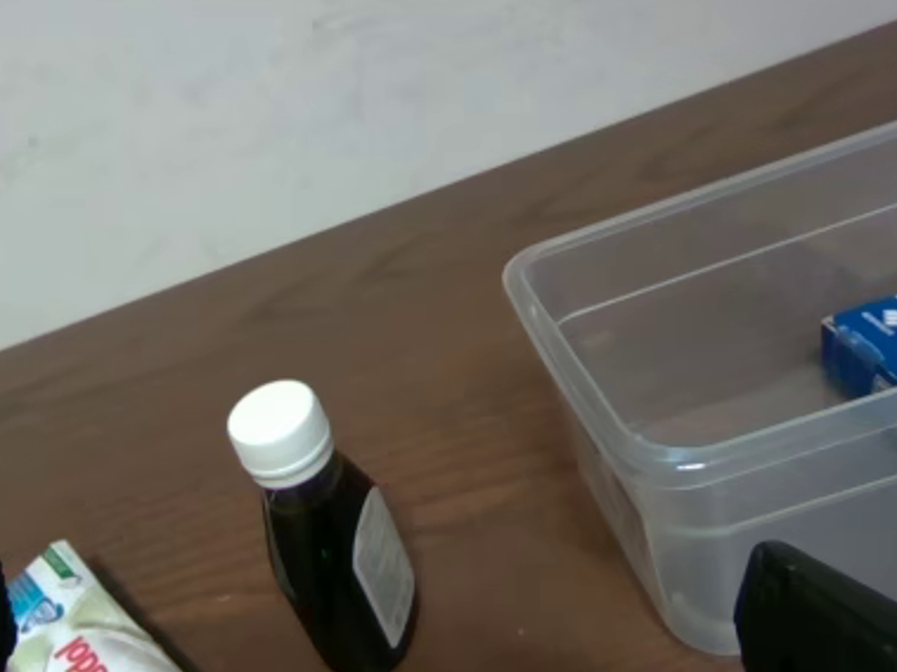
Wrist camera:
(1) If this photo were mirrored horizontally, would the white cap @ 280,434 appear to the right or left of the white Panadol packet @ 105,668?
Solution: left
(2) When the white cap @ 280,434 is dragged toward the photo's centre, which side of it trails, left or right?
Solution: left
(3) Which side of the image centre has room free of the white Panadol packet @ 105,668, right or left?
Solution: right
